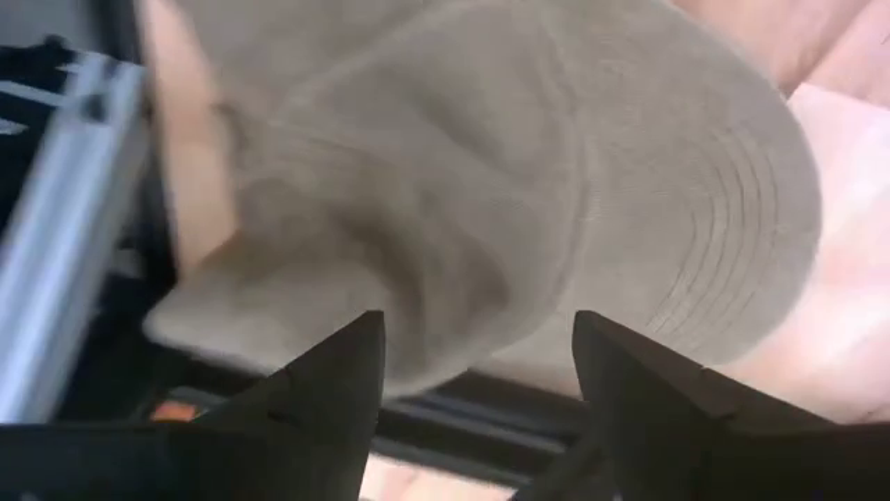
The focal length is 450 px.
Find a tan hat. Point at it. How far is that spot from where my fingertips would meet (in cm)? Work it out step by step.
Where the fingertips would meet: pixel (486, 330), depth ≈ 10.9 cm
Tan hat: pixel (529, 196), depth ≈ 15.4 cm
Forward = object depth − fingertip depth = 15.4 − 10.9 = 4.5 cm
Right of the fingertips ≈ 1.9 cm
Down from the fingertips ≈ -3.8 cm
Straight-line distance = √(forward² + right² + down²) = √(4.5² + 1.9² + (-3.8)²) = 6.2 cm
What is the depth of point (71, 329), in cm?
16.0
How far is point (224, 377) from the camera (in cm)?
22.2
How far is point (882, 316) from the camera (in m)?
0.174
